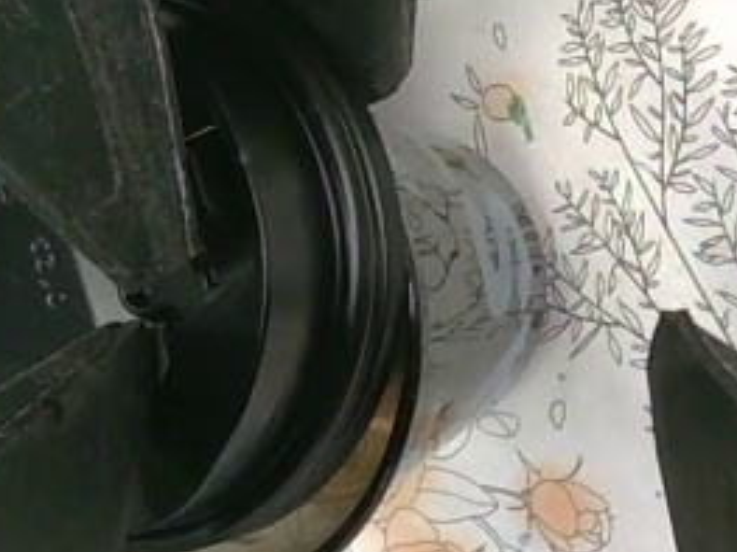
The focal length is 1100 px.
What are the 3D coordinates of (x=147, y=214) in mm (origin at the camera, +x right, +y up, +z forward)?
(-24, 7, 122)

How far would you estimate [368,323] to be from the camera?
5.62 inches

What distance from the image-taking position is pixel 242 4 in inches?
5.77

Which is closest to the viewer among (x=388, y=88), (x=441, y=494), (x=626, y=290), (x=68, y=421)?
(x=68, y=421)

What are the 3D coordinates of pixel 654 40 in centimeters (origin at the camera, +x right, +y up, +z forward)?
(6.0, 4.9, 22.4)

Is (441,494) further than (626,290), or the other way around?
(441,494)

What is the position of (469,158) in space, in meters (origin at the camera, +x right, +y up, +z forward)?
(0.022, 0.025, 0.235)

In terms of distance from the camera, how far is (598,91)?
0.231 metres

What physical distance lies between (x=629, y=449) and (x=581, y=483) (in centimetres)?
1.4

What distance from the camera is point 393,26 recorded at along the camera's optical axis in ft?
0.500

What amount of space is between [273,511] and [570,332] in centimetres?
10.4

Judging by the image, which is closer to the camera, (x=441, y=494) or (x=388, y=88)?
(x=388, y=88)

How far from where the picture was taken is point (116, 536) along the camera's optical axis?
136mm

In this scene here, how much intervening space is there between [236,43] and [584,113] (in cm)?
11.2

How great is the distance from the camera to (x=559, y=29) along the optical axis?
0.769 feet

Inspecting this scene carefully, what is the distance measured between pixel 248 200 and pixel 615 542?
14.0 cm

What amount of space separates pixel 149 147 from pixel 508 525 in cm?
15.9

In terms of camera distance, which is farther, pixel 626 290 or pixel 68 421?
pixel 626 290

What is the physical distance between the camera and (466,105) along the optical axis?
0.246 m

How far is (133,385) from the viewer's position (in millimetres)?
142

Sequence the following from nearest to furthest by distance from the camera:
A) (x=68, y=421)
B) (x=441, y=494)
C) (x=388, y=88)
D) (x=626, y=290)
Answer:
(x=68, y=421) < (x=388, y=88) < (x=626, y=290) < (x=441, y=494)

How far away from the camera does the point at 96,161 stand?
0.118 meters
